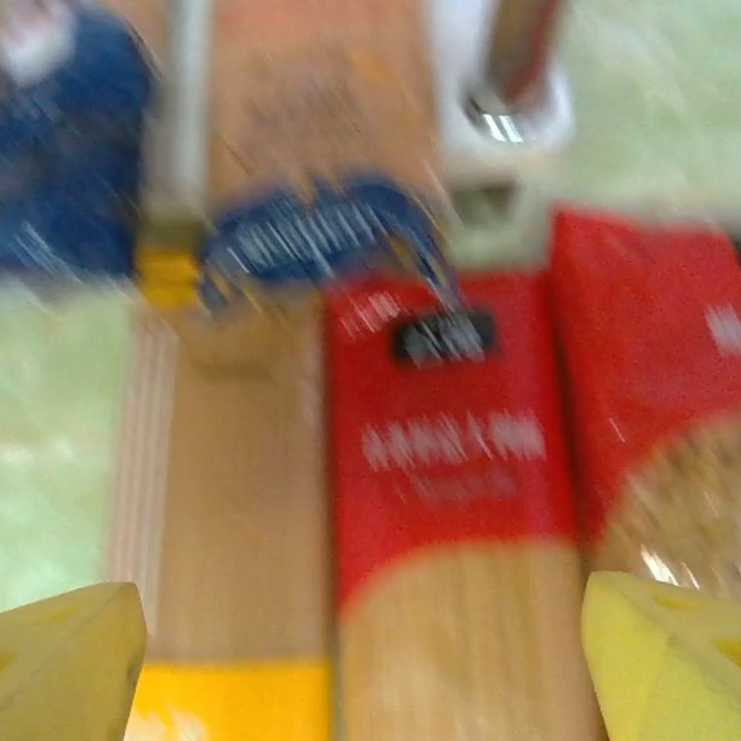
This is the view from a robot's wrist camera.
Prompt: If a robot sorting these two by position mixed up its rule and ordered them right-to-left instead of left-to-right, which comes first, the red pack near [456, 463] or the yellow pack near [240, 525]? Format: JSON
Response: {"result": "the red pack"}

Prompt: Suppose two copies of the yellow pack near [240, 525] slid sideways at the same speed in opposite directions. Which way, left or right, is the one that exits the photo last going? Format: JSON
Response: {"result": "right"}

